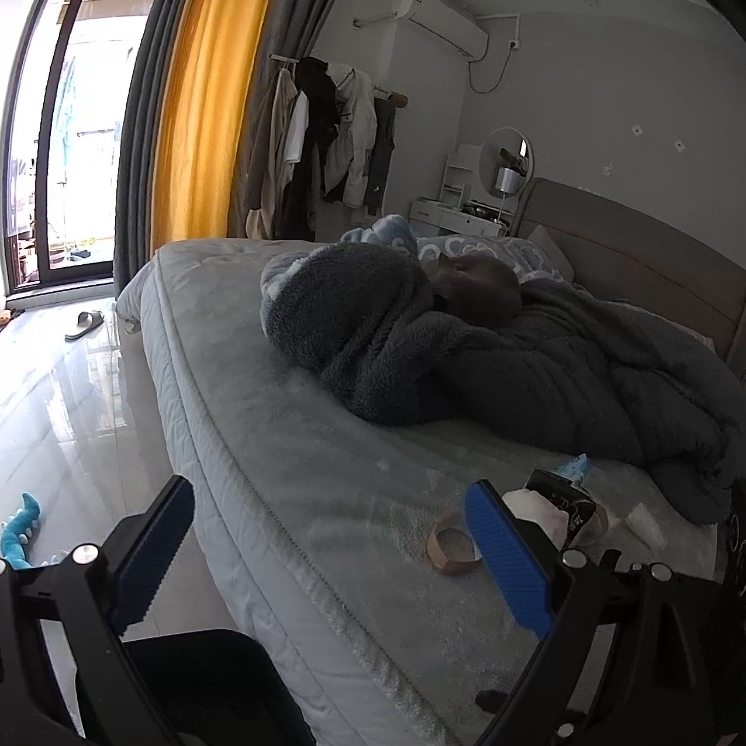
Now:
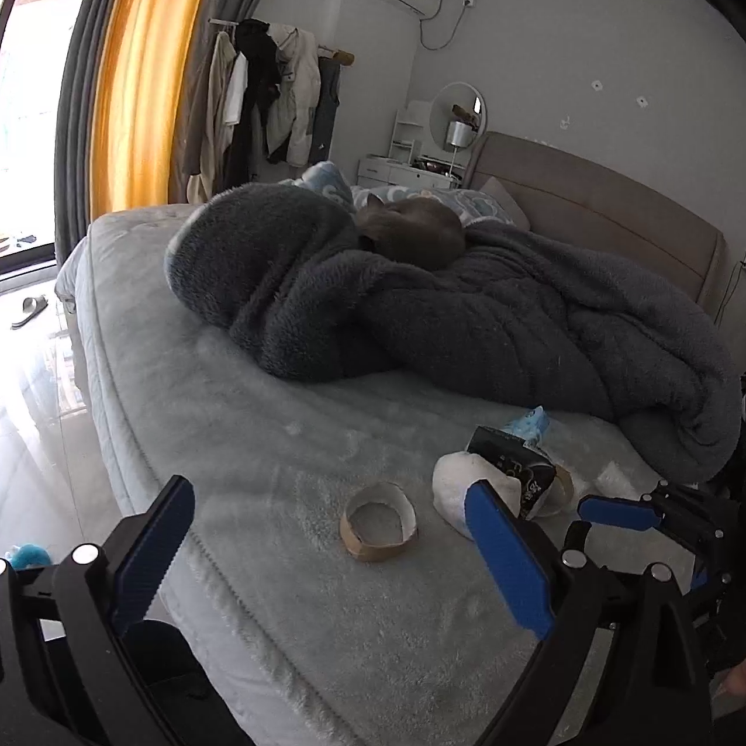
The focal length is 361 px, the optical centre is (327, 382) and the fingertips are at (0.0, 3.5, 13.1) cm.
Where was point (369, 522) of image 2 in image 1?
[449, 544]
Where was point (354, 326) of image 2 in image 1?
[430, 378]
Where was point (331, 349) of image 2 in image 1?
[414, 398]
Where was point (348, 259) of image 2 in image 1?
[434, 322]
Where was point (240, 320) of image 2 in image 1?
[334, 366]
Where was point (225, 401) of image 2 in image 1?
[323, 438]
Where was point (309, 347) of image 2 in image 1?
[398, 396]
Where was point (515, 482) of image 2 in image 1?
[565, 515]
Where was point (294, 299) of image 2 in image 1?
[388, 353]
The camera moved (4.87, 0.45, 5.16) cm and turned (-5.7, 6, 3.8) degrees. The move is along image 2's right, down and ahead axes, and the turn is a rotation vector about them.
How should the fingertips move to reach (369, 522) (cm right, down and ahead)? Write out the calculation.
In image 1: (449, 544)
Lens distortion: too large to triangulate
Estimated depth ≈ 22.3 cm
Right of the camera ≈ 2.8 cm
Down from the camera ≈ 9.2 cm
From the fingertips = (right, down, depth) − fingertips = (2.8, 9.2, 22.3) − (0.0, 3.5, 13.1) = (2.8, 5.7, 9.2) cm
If I closed now, would that point be between the fingertips? no
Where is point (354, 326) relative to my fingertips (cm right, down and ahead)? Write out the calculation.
In image 1: (430, 378)
Lens distortion: too large to triangulate
Estimated depth ≈ 33.5 cm
Right of the camera = (x − centre x) × depth / focal length = (354 − 327) × 33.5 / 361 = 2.5 cm
Down from the camera = (y − centre y) × depth / focal length = (326 − 382) × 33.5 / 361 = -5.2 cm
From the fingertips = (right, down, depth) − fingertips = (2.5, -5.2, 33.5) − (0.0, 3.5, 13.1) = (2.5, -8.7, 20.4) cm
If I closed now, would that point be between the fingertips? no
